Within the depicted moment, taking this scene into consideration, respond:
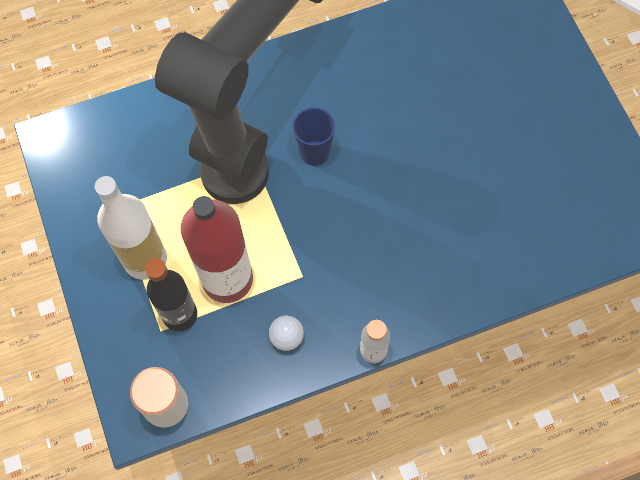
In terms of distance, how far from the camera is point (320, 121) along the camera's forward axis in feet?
5.429

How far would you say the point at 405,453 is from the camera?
7.243 ft

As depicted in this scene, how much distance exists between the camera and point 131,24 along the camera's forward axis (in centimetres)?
264.4

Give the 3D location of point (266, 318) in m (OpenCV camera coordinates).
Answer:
(-0.089, 0.131, 1.598)

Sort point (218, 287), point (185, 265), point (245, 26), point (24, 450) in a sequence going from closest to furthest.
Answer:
point (245, 26)
point (218, 287)
point (185, 265)
point (24, 450)

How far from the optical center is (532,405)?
7.359 feet

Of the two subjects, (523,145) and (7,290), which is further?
(7,290)

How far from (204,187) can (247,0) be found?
0.395 m

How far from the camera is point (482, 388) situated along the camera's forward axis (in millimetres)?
2260

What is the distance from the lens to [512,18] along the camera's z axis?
1.804 m

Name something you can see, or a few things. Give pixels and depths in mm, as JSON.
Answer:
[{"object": "bottle", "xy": [217, 249], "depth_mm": 1386}, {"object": "can", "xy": [159, 397], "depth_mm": 1442}]

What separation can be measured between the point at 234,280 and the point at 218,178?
0.221 metres

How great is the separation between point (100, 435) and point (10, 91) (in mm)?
975

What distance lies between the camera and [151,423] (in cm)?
153.2

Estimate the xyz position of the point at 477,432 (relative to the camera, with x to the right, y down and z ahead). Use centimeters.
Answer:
(36.6, 44.7, 222.2)

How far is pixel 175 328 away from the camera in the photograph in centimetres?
157.4

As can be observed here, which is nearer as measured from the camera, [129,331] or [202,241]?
[202,241]

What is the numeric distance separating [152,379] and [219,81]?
0.469 m
